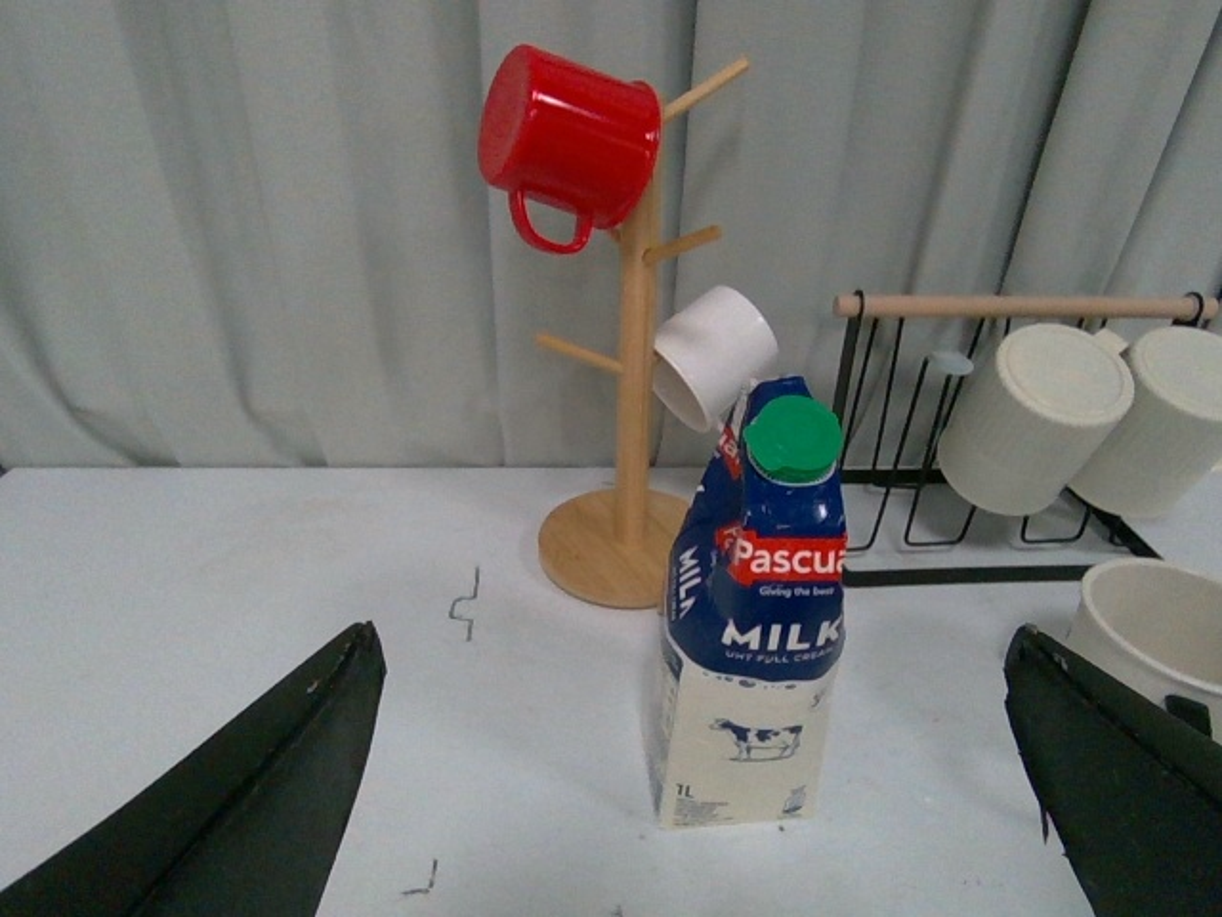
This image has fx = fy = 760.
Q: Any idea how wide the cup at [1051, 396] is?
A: 0.076 meters
